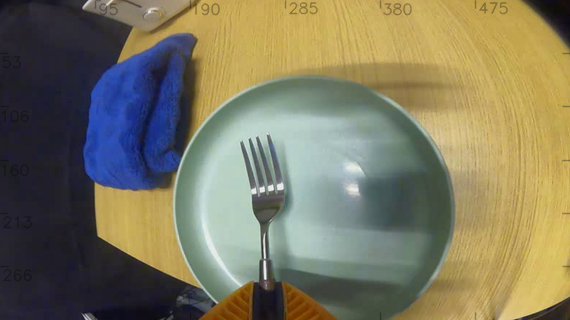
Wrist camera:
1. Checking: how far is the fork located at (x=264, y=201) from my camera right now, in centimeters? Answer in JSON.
{"answer_cm": 15.9}
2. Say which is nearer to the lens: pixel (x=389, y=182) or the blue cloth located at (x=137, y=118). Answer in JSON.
{"answer": "pixel (x=389, y=182)"}
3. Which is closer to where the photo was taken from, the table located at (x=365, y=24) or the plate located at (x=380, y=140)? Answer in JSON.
{"answer": "plate"}
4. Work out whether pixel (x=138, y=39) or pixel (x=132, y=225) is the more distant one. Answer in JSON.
{"answer": "pixel (x=138, y=39)"}
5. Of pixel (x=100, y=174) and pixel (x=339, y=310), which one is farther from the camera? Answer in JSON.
{"answer": "pixel (x=100, y=174)"}
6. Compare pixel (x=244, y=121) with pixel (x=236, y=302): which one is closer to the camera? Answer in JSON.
{"answer": "pixel (x=236, y=302)"}
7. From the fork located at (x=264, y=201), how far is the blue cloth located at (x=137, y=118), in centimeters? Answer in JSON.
{"answer_cm": 14.1}
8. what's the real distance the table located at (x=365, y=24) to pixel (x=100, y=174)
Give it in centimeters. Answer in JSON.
{"answer_cm": 32.9}
